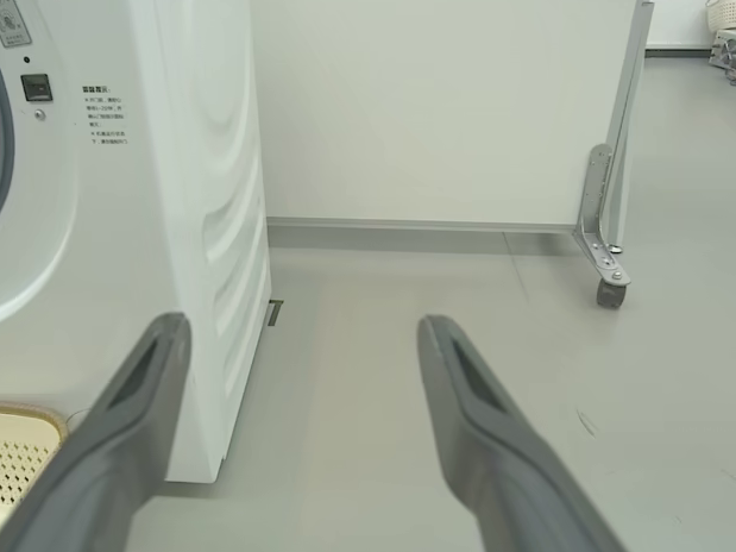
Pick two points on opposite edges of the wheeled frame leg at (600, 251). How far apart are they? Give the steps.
Real size: about 25.6 cm
Opposite edges: (589, 160), (607, 307)
Apparent size = sqrt((607 - 589)^2 + (307 - 160)^2) = 148 px
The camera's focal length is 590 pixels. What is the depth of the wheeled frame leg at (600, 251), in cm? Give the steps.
Distance from the camera = focal length * real size / apparent size = 590 * 25.6 / 148 = 102.1 cm
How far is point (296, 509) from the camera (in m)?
0.665
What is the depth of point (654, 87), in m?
2.129
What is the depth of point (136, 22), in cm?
41.0
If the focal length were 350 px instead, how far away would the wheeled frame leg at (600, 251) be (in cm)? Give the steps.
Distance from the camera = focal length * real size / apparent size = 350 * 25.6 / 148 = 60.5 cm
